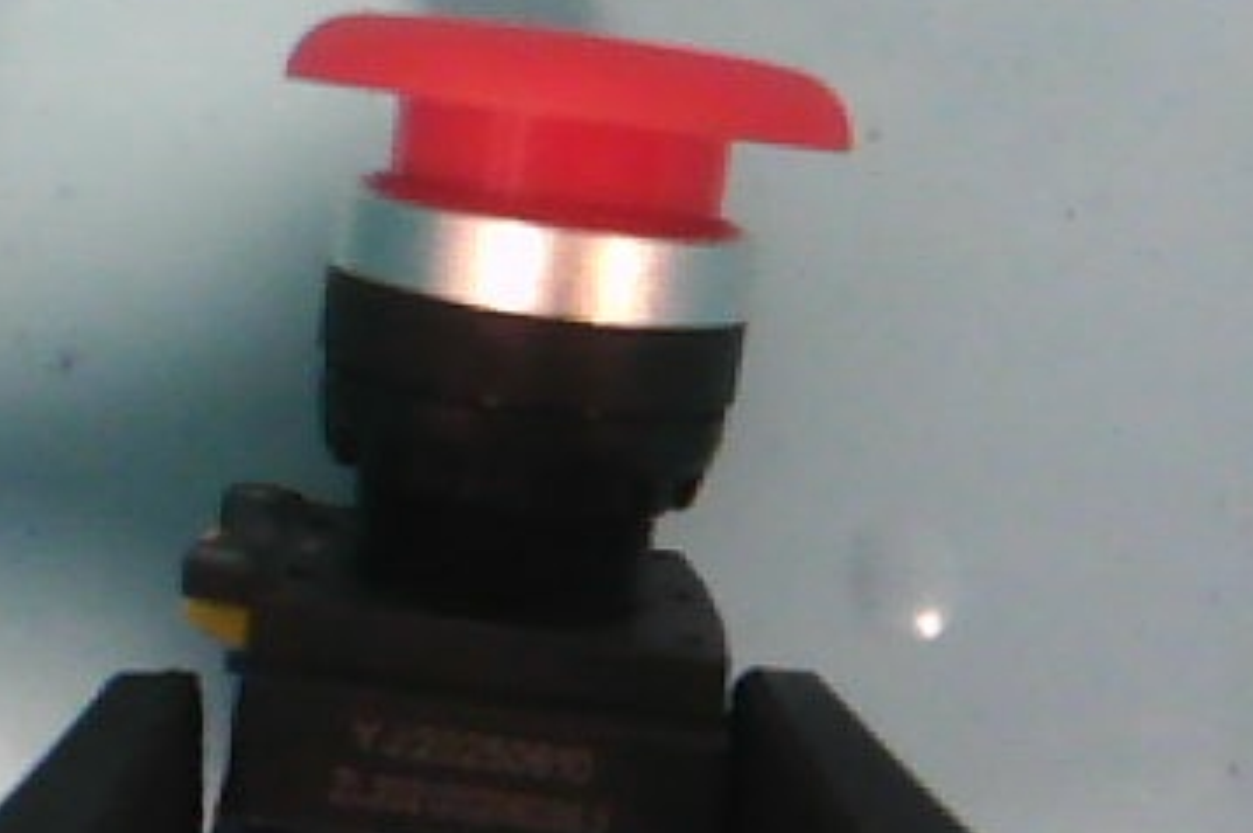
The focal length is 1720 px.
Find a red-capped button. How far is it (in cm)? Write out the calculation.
Pixel: (526, 124)
Opposite edges: (552, 220), (578, 33)
Span in the image = sqrt((578 - 552)**2 + (220 - 33)**2) = 189 px
Physical span ~ 1.3 cm
Depth = focal length * physical span / span in the image = 1720 * 1.3 / 189 = 11.8 cm
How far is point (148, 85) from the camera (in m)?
0.151
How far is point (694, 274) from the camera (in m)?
0.112
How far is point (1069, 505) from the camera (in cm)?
15.6
